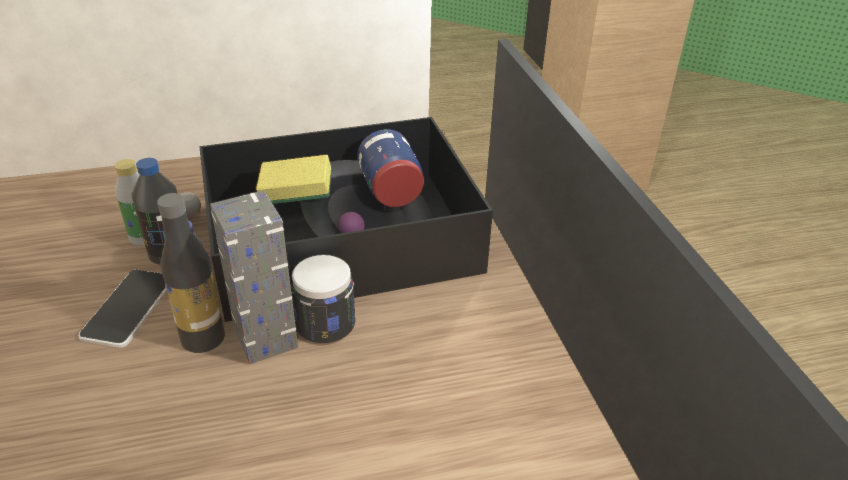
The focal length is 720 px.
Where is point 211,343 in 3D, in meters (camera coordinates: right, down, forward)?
(-0.289, 0.141, 0.977)

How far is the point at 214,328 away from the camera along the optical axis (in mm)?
969

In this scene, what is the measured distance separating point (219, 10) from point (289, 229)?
493mm

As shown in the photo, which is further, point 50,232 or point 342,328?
point 50,232

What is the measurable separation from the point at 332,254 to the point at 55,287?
1.418 ft

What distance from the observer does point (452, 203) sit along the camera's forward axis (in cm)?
122.6

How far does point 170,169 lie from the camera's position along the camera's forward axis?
53.00 inches

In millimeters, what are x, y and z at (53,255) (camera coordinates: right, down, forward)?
(-587, 25, 1139)

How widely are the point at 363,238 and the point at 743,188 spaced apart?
7.094ft

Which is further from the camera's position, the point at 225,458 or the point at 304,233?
the point at 304,233

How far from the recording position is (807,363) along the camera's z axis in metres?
2.018

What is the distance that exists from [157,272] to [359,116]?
25.26 inches

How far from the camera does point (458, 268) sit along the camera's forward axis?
3.604 feet

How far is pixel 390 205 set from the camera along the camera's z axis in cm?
115.1

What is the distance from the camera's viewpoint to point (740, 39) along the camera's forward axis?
11.106 feet

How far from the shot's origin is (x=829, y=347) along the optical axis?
206.9cm

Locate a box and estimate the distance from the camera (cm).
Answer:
[256,274], 88.4 cm

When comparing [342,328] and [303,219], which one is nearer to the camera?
[342,328]
